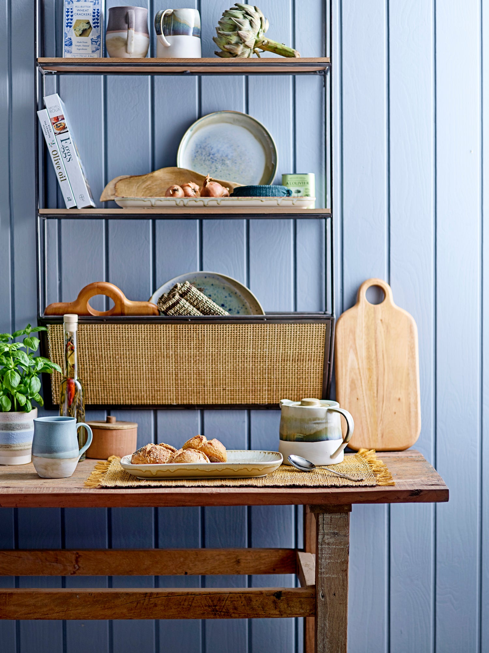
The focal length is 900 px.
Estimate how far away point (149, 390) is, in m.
1.581
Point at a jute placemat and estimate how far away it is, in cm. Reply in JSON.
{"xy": [275, 478], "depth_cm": 135.7}
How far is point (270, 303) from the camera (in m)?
1.607
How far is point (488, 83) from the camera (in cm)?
160.1
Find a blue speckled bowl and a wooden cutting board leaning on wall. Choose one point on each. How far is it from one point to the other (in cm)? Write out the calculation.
Blue speckled bowl: pixel (218, 292), depth ≈ 157.5 cm
Wooden cutting board leaning on wall: pixel (378, 371), depth ≈ 158.8 cm
Difference in the image plane ≈ 31.5 cm
Depth difference = 158.8 − 157.5 = 1.3 cm
Distance = √(difference in the image plane² + depth difference²) = √(31.5² + 1.3²) = 31.5 cm
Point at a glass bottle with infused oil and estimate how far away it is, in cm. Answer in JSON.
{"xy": [72, 380], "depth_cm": 148.3}
